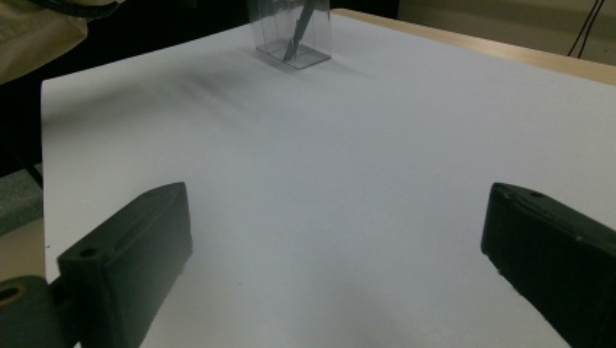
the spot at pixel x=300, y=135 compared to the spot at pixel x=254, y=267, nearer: spot at pixel x=254, y=267
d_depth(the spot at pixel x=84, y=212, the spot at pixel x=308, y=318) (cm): 8.6
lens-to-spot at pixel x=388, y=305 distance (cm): 17.0
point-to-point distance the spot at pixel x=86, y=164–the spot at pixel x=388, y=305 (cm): 30.8
